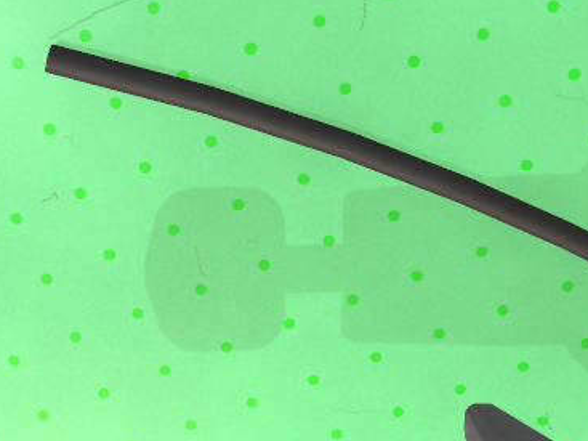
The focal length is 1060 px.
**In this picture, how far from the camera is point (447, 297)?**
21.6 cm

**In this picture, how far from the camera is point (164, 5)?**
19.3 cm

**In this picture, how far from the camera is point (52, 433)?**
22.2 cm

